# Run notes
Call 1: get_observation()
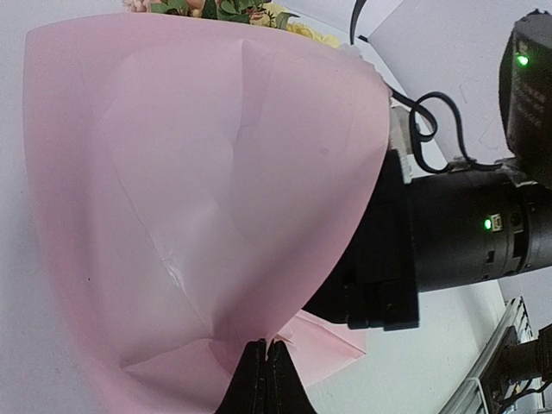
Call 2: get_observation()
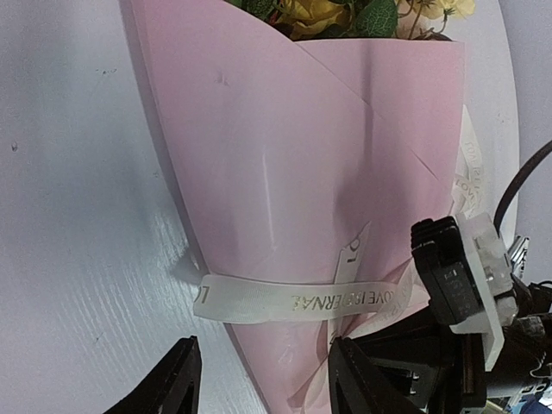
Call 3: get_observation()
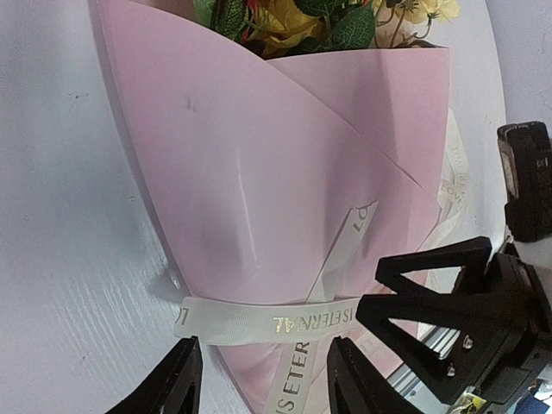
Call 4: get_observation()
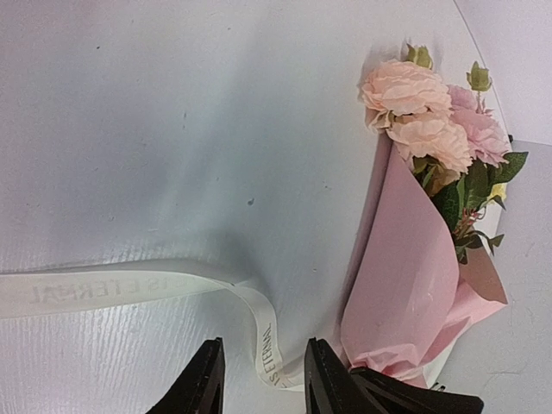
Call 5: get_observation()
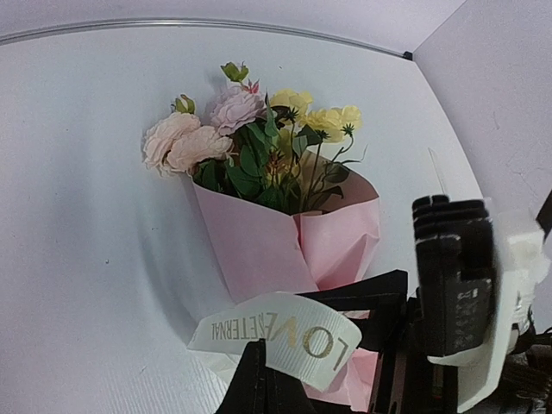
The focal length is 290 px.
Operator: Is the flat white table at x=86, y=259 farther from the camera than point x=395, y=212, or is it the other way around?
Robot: Point x=395, y=212.
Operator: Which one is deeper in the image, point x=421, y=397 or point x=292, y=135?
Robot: Point x=292, y=135.
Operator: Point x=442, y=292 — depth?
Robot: Around 6.6 cm.
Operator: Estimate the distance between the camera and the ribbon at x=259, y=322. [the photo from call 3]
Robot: Around 14.5 cm.
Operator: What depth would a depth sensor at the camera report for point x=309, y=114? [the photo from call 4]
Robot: Around 18.4 cm.
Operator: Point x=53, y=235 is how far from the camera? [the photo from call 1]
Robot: Around 15.3 cm.
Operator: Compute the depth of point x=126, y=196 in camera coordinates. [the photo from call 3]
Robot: Around 14.6 cm.
